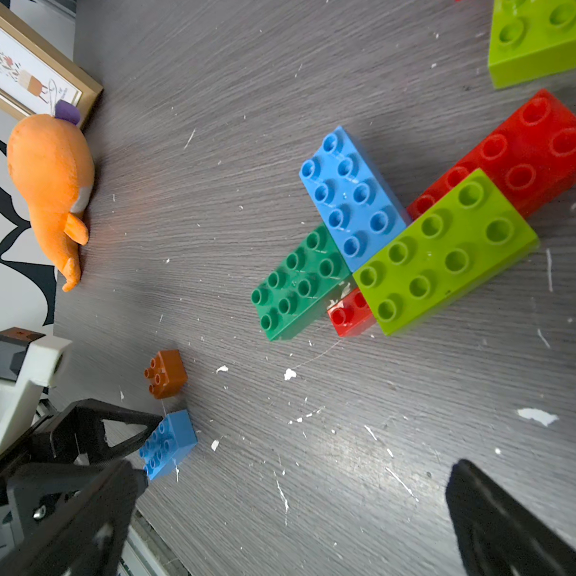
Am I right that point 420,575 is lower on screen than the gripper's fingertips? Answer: yes
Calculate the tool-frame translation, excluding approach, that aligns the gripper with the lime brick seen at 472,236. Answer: right 2.5 in and up 2.0 in
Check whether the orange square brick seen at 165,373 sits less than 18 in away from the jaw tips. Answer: yes
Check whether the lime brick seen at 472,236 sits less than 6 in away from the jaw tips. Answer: yes
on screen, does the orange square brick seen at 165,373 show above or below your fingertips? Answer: above
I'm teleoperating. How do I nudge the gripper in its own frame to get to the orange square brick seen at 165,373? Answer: left 4.9 in, down 4.4 in and forward 6.9 in
